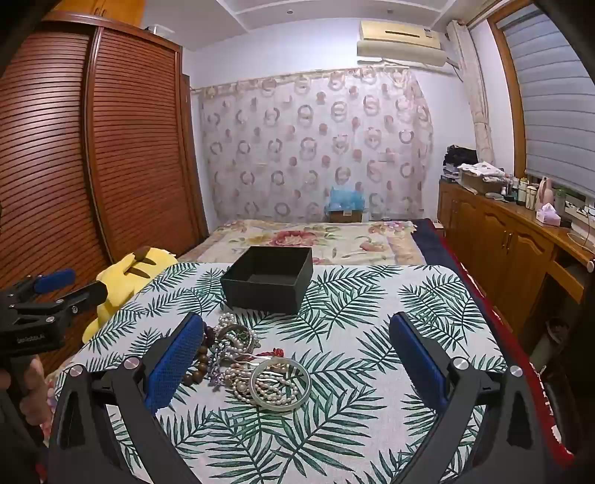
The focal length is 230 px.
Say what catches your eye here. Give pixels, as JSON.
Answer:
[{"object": "pale jade bangle", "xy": [280, 384]}]

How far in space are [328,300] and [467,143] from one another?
2.356 metres

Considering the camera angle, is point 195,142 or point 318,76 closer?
point 318,76

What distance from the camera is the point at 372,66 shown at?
61.00 inches

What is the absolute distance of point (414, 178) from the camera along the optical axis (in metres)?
1.914

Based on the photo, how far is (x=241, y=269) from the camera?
422mm

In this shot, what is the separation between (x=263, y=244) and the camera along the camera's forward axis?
1.348 metres

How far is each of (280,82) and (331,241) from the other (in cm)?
166.7

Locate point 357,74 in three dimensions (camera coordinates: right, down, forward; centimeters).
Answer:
(57.7, -166.0, 162.1)

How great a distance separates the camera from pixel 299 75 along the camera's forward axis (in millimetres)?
1712

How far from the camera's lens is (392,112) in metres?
1.714

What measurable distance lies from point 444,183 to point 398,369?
2184 mm

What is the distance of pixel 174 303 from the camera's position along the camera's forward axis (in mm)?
396

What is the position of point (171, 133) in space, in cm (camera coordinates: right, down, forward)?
(-75.7, -70.9, 110.3)

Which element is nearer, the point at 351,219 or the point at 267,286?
the point at 267,286

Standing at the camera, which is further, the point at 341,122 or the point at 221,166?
the point at 221,166

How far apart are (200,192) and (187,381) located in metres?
2.326

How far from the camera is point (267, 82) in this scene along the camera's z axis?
5.835 ft
